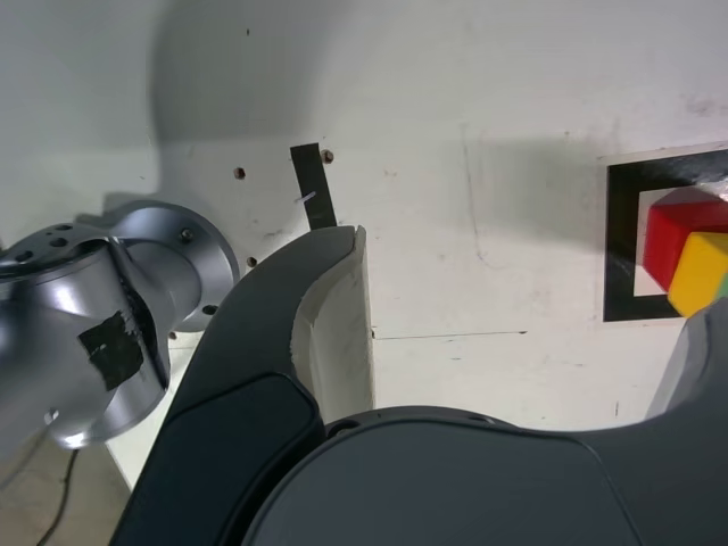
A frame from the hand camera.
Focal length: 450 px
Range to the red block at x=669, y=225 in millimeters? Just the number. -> 242
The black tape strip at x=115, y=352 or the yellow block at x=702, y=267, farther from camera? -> black tape strip
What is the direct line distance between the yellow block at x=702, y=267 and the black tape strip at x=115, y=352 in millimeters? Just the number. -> 313
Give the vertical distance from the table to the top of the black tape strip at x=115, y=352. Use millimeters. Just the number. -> 116
